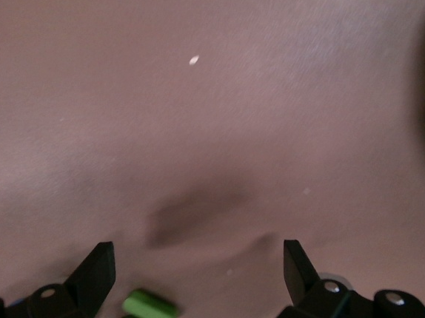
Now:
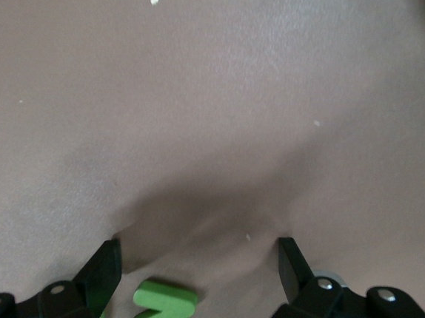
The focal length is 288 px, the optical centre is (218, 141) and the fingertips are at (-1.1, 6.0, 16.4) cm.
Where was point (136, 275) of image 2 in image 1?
[126, 284]
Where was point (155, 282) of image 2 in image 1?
[144, 293]
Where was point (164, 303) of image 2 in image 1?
[148, 313]
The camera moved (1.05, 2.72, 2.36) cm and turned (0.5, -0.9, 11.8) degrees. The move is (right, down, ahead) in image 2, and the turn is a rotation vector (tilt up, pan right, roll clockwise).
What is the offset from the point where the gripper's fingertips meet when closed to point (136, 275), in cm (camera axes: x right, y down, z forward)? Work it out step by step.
Match in image 1: (126, 284)
Lens distortion: small
With the camera's turn undone = (126, 284) rotated by (-0.5, 0.9, -11.8) degrees = (162, 302)
Disparity in y = 302 - 275 = 27 px
Pixels from centre = 302 - 141 = 161 px
Depth = (focal length * move down - pixels from centre * move ahead) / disparity = (288 * 2.72 - 161 * 2.36) / 27 = (783.36 - 379.96) / 27 = 403.4 / 27 = 14.9 cm
Right of the camera = (x - centre x) * depth / focal length = (136 - 218) * 14.9 / 288 = -4.2 cm
Down from the camera = (y - centre y) * depth / focal length = (275 - 141) * 14.9 / 288 = 6.9 cm
Offset = (right, down, depth) - fingertips = (-4.2, 6.9, 14.9) - (-1.1, 6.0, 16.4) = (-3.1, 0.9, -1.5) cm
Would closing now pinch that exact spot? maybe
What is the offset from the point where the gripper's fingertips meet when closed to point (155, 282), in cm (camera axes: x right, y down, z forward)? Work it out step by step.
Match in image 1: (144, 293)
Lens distortion: small
With the camera's turn undone = (144, 293) rotated by (-0.5, 0.9, -11.8) degrees = (181, 307)
Disparity in x = 181 - 155 = 26 px
Pixels from centre = 181 - 218 = -37 px
Depth = (focal length * move right - pixels from centre * move ahead) / disparity = (288 * 1.05 - (-37) * 2.36) / 26 = (302.4 - (-87.32)) / 26 = 389.72 / 26 = 15.0 cm
Right of the camera = (x - centre x) * depth / focal length = (155 - 218) * 15.0 / 288 = -3.3 cm
Down from the camera = (y - centre y) * depth / focal length = (282 - 141) * 15.0 / 288 = 7.3 cm
Offset = (right, down, depth) - fingertips = (-3.3, 7.3, 15.0) - (-1.1, 6.0, 16.4) = (-2.2, 1.3, -1.4) cm
Would closing now pinch that exact spot? maybe
